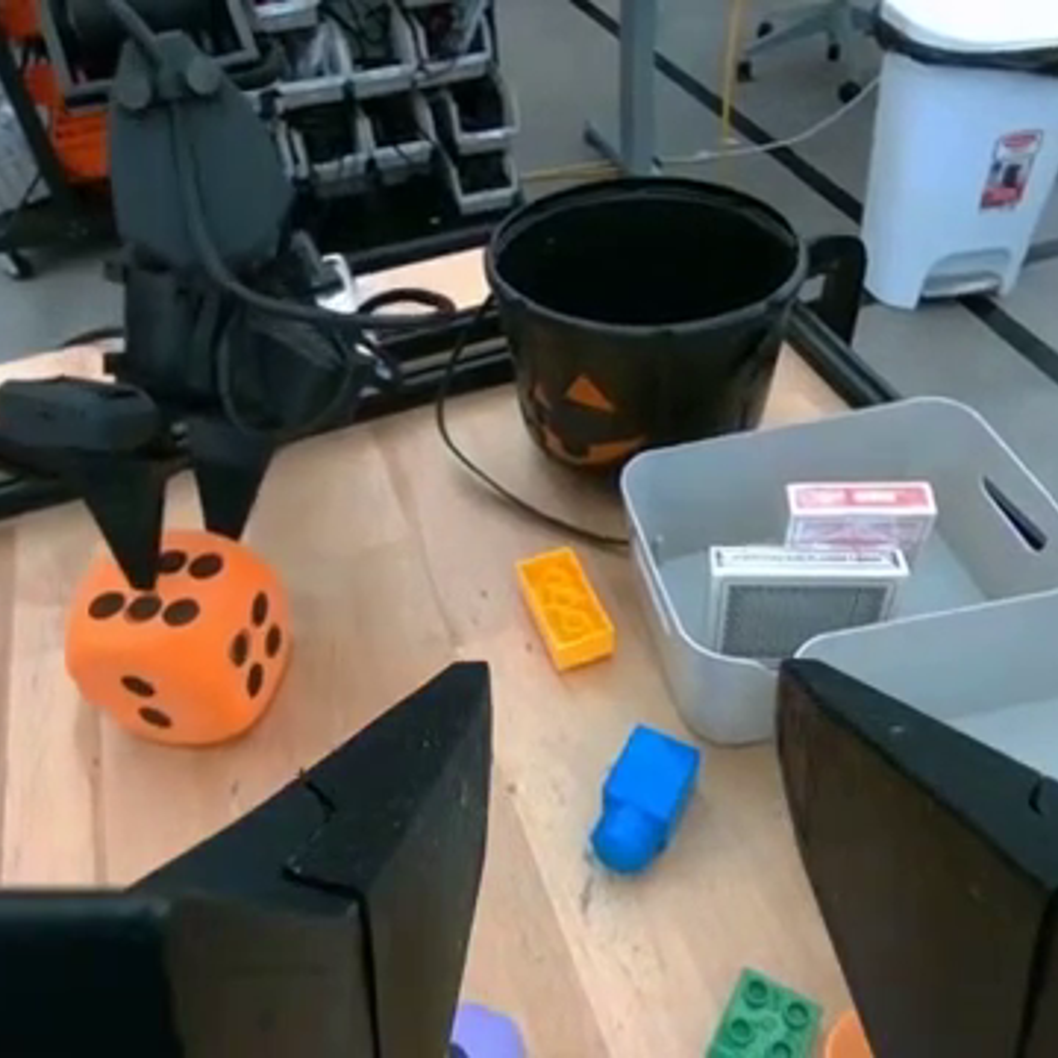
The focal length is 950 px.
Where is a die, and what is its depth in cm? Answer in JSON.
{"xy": [177, 650], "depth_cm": 43.7}
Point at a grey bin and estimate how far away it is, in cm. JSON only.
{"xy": [1009, 548], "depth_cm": 47.9}
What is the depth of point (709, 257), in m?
0.594
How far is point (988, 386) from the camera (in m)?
1.958
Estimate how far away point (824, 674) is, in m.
0.100
